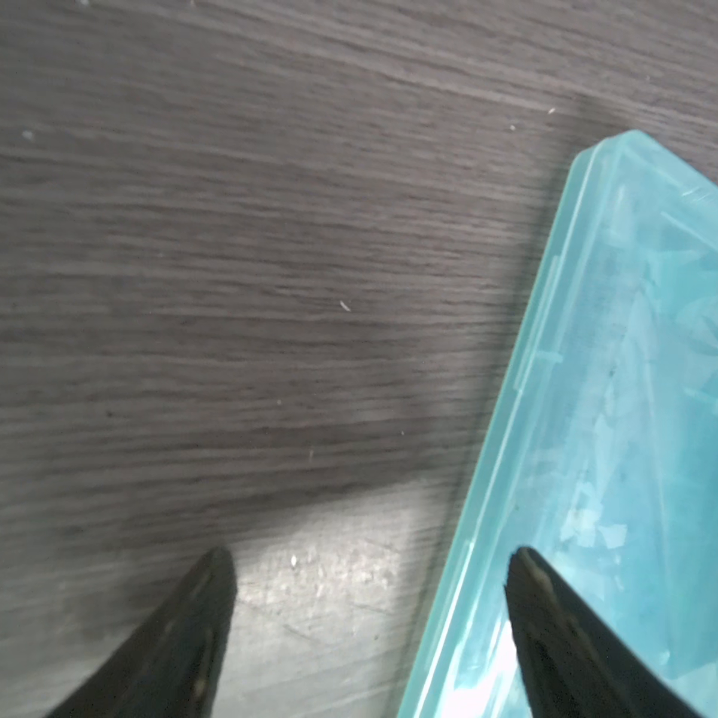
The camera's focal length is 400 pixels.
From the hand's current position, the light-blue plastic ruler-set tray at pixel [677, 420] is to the right.
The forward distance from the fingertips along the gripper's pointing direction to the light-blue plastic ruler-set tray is 2 inches.
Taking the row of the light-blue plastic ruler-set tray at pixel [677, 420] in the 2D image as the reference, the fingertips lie below it.
